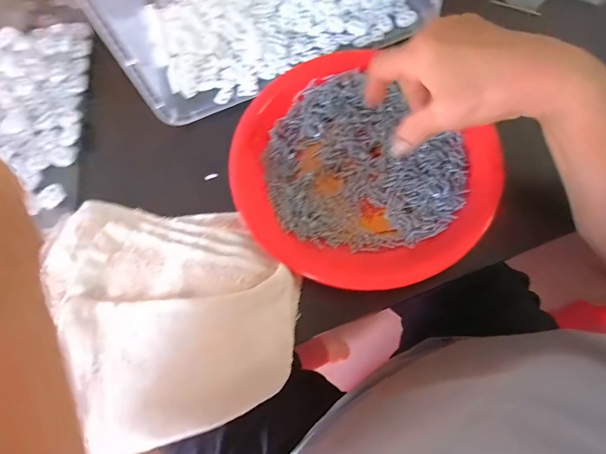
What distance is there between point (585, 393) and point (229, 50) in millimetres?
407

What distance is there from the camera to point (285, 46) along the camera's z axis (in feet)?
1.250

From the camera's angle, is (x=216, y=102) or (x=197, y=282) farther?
(x=216, y=102)

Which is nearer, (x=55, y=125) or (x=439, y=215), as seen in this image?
(x=439, y=215)

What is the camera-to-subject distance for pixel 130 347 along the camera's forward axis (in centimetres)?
28.8

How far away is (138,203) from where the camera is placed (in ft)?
1.232

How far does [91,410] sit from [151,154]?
233mm

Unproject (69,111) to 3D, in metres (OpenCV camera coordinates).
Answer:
(-0.223, -0.112, 0.386)

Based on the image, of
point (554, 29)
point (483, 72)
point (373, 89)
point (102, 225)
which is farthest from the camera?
point (554, 29)

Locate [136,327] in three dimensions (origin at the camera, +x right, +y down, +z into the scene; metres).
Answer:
(-0.123, 0.075, 0.293)

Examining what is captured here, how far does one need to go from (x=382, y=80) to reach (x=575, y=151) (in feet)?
0.486

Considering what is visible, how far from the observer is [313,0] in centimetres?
39.1

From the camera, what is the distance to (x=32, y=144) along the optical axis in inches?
14.59

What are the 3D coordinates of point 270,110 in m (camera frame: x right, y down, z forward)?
(-0.029, -0.109, 0.354)

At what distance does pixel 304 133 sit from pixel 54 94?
251 mm

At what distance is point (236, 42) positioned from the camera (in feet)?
1.259

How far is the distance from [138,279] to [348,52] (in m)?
0.284

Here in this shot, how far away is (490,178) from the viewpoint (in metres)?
0.302

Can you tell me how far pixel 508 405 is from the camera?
22.9 cm

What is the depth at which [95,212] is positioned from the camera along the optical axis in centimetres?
33.2

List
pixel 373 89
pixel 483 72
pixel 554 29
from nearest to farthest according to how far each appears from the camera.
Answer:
pixel 483 72, pixel 373 89, pixel 554 29

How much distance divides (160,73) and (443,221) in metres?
0.308
